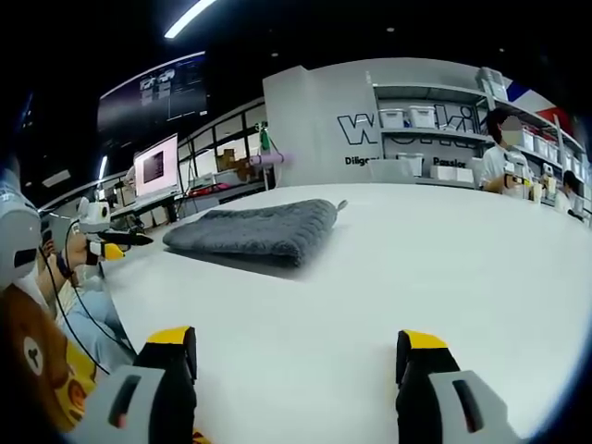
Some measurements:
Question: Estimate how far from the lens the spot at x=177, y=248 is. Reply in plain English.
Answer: The spot at x=177, y=248 has a depth from the camera of 35.1 cm.

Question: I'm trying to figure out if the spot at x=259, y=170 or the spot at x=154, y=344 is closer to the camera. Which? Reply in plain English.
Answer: From the camera's viewpoint, the closer of the spot at x=259, y=170 and the spot at x=154, y=344 is the spot at x=154, y=344.

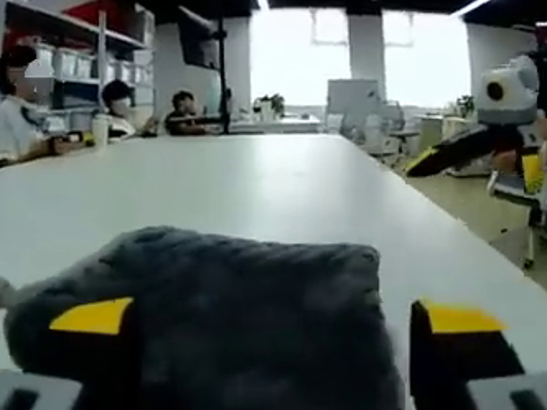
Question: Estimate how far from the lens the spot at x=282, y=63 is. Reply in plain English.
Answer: The spot at x=282, y=63 has a depth from the camera of 599.6 cm.

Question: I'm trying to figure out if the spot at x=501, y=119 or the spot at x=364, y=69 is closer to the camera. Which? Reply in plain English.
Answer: From the camera's viewpoint, the closer of the spot at x=501, y=119 and the spot at x=364, y=69 is the spot at x=501, y=119.

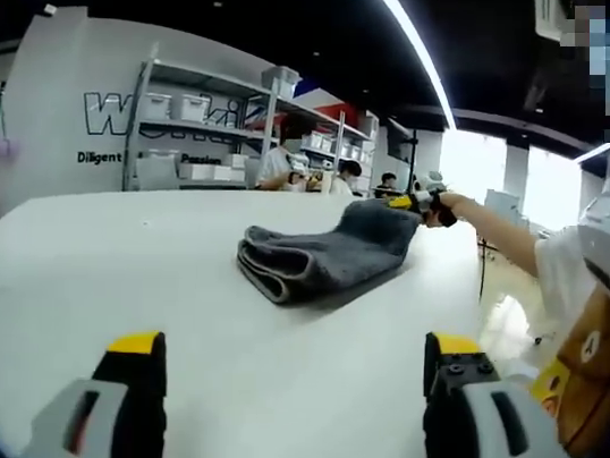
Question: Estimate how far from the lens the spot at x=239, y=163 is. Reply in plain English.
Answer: The spot at x=239, y=163 has a depth from the camera of 252.4 cm.

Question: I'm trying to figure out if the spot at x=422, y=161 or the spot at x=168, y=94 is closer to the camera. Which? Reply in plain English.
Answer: From the camera's viewpoint, the closer of the spot at x=422, y=161 and the spot at x=168, y=94 is the spot at x=168, y=94.

